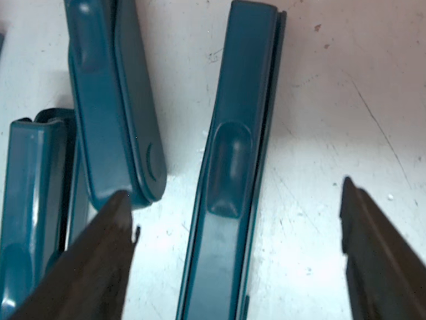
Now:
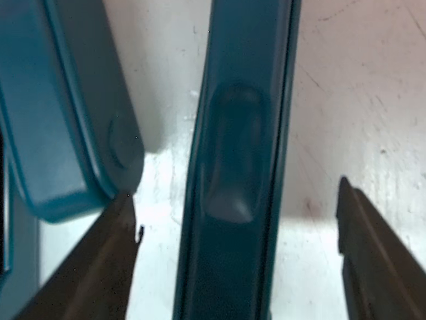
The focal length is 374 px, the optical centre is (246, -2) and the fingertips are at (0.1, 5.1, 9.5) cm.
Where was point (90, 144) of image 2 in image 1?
[137, 160]
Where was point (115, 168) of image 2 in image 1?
[150, 178]
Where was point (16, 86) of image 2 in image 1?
[93, 118]
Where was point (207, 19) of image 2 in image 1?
[216, 81]
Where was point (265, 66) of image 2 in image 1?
[251, 115]
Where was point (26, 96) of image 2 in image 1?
[99, 125]
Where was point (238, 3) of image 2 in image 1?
[236, 74]
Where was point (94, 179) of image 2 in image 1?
[137, 184]
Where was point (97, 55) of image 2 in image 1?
[143, 101]
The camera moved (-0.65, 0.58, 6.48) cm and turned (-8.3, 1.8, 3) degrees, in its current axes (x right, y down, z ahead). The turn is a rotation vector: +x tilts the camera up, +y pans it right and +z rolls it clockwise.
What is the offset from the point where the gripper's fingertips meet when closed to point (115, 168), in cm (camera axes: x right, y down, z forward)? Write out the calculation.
In image 1: (150, 178)
Lens distortion: small, but non-square pixels can throw off triangulation
Depth ≈ 11.4 cm
Right of the camera ≈ -4.0 cm
Down from the camera ≈ 4.8 cm
From the fingertips = (right, down, depth) − fingertips = (-4.0, 4.8, 11.4) − (0.1, 5.1, 9.5) = (-4.1, -0.3, 1.9) cm
Between the fingers? no
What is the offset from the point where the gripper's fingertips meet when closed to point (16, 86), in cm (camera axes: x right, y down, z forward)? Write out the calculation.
In image 1: (93, 118)
Lens distortion: small
With the camera's turn undone = (93, 118) rotated by (8.3, -1.8, -3) degrees = (90, 70)
Disparity in x = 90 − 16 = 74 px
Pixels from centre = 90 − 246 = -156 px
Depth = (focal length × move right − pixels from centre × move ahead) ÷ disparity = (374 × (-0.65) − (-156) × 6.48) ÷ 74 = (-243.1 − (-1010.88)) ÷ 74 = 767.78 ÷ 74 = 10.4 cm
Right of the camera = (x − centre x) × depth ÷ focal length = (16 − 246) × 10.4 ÷ 374 = -6.4 cm
Down from the camera = (y − centre y) × depth ÷ focal length = (86 − (-2)) × 10.4 ÷ 374 = 2.4 cm
From the fingertips = (right, down, depth) − fingertips = (-6.4, 2.4, 10.4) − (0.1, 5.1, 9.5) = (-6.5, -2.7, 0.9) cm
Between the fingers? no
